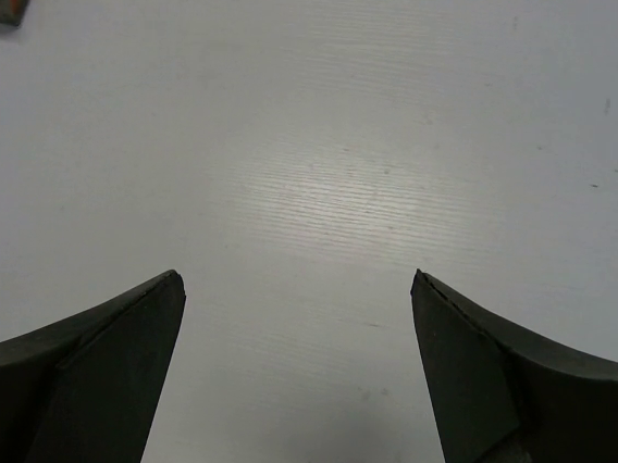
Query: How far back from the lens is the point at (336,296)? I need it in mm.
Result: About 350 millimetres
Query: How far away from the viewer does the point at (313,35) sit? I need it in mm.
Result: About 388 millimetres
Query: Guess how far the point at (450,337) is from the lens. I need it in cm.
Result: About 11 centimetres
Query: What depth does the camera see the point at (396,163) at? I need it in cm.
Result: About 36 centimetres
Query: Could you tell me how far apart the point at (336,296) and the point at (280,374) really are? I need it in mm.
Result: About 79 millimetres
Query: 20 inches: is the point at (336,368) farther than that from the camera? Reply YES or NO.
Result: NO
